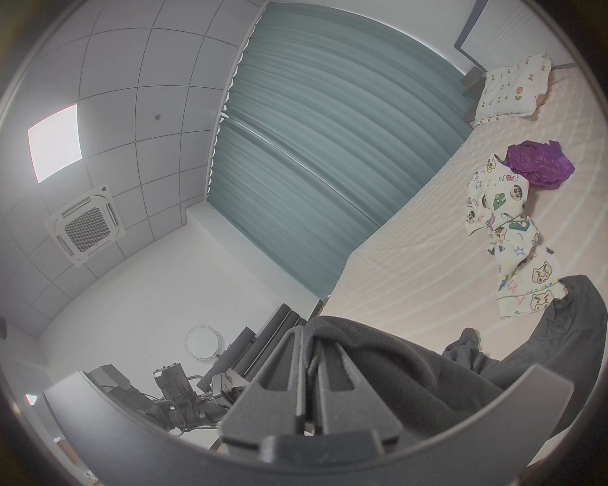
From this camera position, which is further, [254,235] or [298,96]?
[254,235]

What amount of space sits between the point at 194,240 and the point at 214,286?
0.965 meters

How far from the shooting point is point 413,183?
1307mm

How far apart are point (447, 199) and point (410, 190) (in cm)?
84.7

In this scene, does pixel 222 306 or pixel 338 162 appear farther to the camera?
pixel 222 306

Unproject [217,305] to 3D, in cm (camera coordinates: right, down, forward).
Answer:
(-131.9, 96.0, 225.9)

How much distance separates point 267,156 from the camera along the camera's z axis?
186.5cm

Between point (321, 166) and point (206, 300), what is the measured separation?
2463mm

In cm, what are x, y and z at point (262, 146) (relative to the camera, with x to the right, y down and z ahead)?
(-49.8, -119.8, 181.1)

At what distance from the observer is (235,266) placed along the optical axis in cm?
261.5

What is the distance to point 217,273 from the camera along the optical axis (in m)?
2.531

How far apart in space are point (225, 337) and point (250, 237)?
5.456 feet

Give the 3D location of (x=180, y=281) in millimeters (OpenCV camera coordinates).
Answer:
(-1952, 603, 2191)

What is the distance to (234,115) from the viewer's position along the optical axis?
68.32 inches

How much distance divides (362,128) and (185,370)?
3427 mm

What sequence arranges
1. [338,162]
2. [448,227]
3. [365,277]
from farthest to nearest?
1. [338,162]
2. [365,277]
3. [448,227]

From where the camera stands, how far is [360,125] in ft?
4.154

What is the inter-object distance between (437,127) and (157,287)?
3916 mm

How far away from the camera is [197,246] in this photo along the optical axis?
2627 millimetres

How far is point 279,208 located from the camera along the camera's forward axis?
2202 mm

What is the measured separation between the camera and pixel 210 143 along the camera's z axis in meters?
2.068

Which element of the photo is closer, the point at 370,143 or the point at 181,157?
the point at 370,143

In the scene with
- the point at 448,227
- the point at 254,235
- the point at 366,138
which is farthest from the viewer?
the point at 254,235
